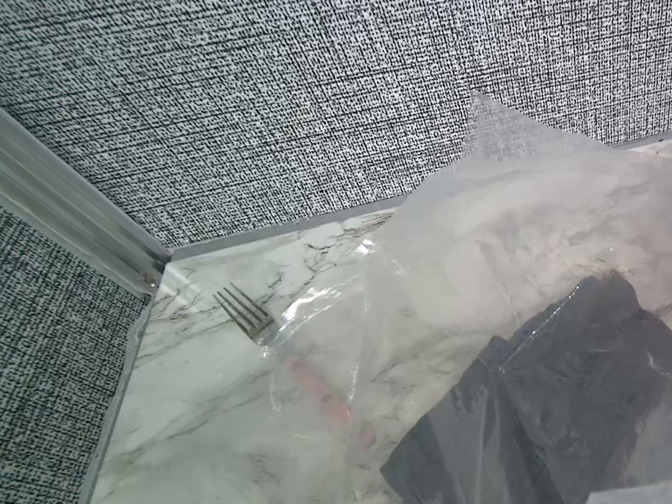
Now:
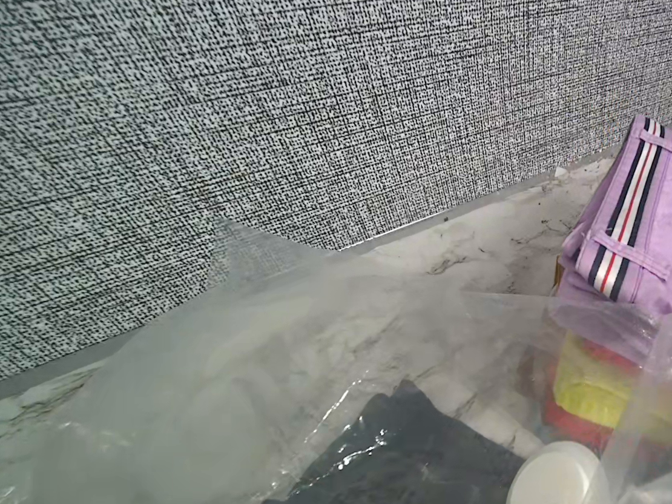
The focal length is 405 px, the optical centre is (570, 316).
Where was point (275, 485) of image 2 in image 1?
[501, 328]
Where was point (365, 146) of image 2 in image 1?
[609, 53]
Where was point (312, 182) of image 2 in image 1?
[558, 84]
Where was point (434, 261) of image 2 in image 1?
[648, 175]
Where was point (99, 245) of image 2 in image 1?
[405, 115]
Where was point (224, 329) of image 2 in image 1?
[472, 200]
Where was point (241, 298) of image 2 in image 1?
[486, 179]
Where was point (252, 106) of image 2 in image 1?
[532, 1]
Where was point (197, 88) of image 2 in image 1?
out of view
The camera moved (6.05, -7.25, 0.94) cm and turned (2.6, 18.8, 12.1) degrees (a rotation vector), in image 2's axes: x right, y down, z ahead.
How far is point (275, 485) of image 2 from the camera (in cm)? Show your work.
Match in image 1: (501, 328)
Lens distortion: small, but non-square pixels can throw off triangulation
Estimated depth ≈ 31.8 cm
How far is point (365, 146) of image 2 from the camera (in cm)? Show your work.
Match in image 1: (609, 53)
Lens distortion: small, but non-square pixels can throw off triangulation
Estimated depth ≈ 44.5 cm
